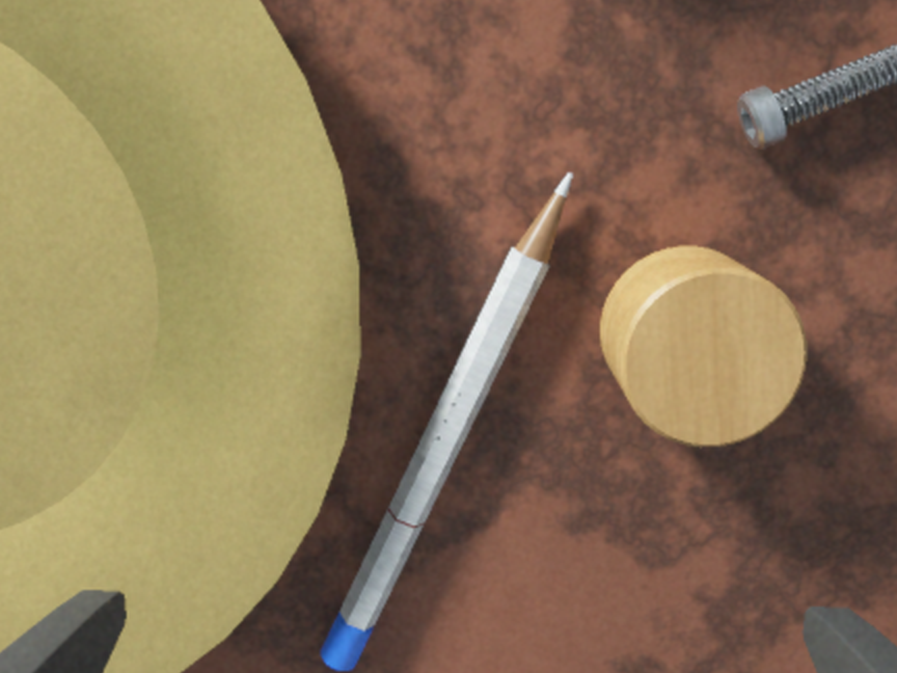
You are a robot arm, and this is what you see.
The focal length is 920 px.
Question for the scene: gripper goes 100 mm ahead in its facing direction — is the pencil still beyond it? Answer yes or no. no
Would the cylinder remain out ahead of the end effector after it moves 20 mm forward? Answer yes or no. yes
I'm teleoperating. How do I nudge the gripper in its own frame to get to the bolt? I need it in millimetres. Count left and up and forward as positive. -80, +84, +67
